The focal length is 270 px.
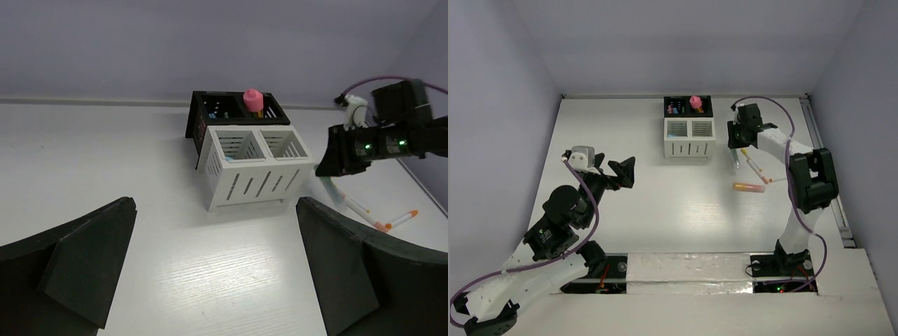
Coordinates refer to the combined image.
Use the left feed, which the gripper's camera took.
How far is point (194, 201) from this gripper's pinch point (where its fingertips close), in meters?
0.40

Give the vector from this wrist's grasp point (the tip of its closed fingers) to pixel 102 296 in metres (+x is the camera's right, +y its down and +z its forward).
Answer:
(-0.045, 0.036, -0.037)

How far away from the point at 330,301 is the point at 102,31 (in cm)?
66.6

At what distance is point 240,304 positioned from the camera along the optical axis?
1.424 ft

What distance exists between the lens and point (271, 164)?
18.65 inches

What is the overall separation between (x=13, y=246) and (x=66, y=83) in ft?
2.25

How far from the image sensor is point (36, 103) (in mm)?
625

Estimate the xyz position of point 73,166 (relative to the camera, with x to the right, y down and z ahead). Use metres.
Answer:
(-0.295, -0.010, 0.525)

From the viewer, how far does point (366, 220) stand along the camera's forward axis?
2.028 feet

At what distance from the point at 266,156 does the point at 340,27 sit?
494mm

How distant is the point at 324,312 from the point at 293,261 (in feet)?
1.37

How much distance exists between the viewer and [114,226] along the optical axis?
0.12 m

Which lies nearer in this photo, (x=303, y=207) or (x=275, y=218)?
(x=303, y=207)

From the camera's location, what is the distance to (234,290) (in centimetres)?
44.6

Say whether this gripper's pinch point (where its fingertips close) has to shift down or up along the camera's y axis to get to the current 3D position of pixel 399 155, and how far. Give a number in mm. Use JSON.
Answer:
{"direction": "up", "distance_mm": 43}

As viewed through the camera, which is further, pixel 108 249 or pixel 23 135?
pixel 23 135

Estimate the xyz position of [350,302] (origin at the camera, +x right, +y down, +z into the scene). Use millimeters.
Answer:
(41, 43, 89)

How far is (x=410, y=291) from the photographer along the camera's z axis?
5.9cm

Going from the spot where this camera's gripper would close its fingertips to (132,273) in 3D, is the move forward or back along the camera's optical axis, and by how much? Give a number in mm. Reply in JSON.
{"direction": "forward", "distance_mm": 275}

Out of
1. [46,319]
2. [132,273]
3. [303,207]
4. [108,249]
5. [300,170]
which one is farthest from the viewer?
[300,170]

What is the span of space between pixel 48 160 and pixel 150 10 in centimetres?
37.2

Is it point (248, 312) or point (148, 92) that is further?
point (148, 92)

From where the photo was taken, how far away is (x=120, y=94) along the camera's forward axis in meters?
0.70

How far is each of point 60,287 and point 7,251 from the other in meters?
0.02

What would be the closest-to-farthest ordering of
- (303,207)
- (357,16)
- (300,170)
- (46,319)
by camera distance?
(46,319), (303,207), (300,170), (357,16)

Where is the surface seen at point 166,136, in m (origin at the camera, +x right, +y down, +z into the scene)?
(-0.139, -0.084, 0.643)

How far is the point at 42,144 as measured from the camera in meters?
0.54
